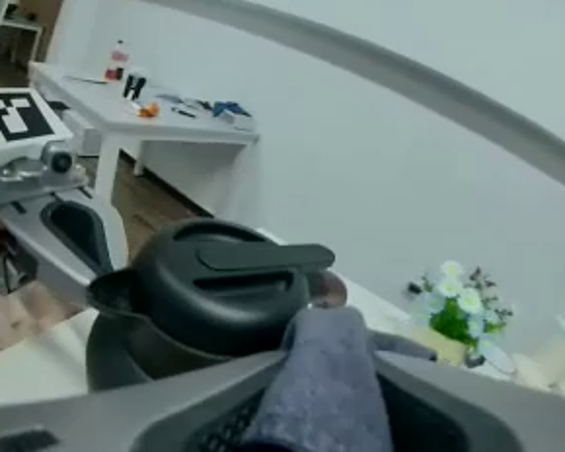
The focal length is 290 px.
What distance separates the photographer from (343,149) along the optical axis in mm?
1584

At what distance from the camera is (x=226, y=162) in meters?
1.979

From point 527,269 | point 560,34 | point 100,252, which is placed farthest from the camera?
point 527,269

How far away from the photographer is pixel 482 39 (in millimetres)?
1019

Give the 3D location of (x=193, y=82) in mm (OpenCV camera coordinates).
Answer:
(-661, -1019, 1976)

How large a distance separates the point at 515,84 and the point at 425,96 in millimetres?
450

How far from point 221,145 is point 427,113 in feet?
4.366

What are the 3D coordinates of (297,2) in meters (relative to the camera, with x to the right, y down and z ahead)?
(0.047, -1.248, 1.397)

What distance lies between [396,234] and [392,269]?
21.2 cm

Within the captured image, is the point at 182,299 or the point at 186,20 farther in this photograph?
the point at 186,20

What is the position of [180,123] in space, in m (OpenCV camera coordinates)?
(-0.481, -0.465, 1.301)

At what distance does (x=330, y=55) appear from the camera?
149.4cm

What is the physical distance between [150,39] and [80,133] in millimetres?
951

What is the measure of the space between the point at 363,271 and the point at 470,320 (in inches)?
52.56

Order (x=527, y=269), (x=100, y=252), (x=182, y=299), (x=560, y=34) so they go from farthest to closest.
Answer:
(x=527, y=269) → (x=560, y=34) → (x=100, y=252) → (x=182, y=299)

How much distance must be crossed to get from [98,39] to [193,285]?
3.486 meters

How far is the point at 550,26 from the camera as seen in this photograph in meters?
0.843

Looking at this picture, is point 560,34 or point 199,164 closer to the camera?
point 560,34

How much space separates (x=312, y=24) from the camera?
4.588 ft

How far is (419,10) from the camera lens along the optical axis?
111.9 cm

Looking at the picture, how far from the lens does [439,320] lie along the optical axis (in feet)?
1.331

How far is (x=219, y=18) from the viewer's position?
1.772 metres

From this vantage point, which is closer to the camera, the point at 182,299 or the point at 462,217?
the point at 182,299
